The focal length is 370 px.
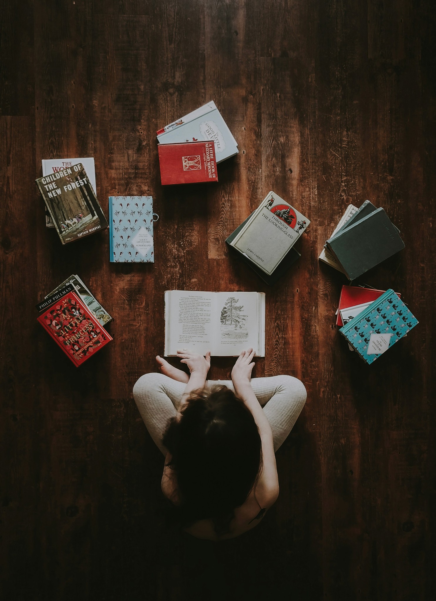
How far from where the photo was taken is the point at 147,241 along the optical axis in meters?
1.53

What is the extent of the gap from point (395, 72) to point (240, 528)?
1.92 metres

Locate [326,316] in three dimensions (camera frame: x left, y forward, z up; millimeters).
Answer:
(-465, 1580, -68)

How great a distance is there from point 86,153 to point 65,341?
2.58 feet

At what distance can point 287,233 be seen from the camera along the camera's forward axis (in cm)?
151

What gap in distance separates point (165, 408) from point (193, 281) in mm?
529

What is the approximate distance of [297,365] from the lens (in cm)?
157

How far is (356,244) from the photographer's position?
1.50 m

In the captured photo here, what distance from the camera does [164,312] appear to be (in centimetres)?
155

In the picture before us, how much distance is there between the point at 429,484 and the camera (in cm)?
159

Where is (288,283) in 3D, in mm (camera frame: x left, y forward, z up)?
(-302, 1579, 73)

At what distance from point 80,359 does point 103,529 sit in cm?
71

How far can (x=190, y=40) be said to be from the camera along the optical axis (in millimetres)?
1542

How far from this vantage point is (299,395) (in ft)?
4.69

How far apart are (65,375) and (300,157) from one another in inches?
53.4

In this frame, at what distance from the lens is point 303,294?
1579mm

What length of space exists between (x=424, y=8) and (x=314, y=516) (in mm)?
2231

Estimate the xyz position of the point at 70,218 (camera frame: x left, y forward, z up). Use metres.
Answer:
(0.59, 1.47, 0.33)
